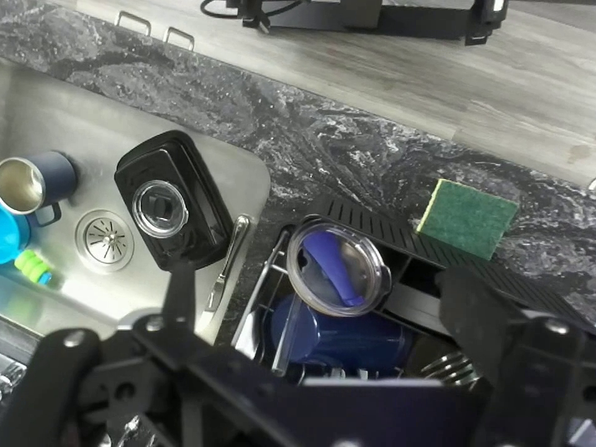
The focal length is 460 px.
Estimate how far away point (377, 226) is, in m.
0.423
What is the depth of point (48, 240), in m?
0.841
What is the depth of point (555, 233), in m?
0.482
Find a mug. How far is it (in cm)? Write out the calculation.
Pixel: (36, 177)
Opposite edges: (17, 214), (49, 151)
Apparent span = sqrt((49 - 17)^2 + (214 - 151)^2) = 71 px
Actual span: about 11.3 cm
Depth = focal length * actual span / apparent span = 460 * 11.3 / 71 = 73.2 cm
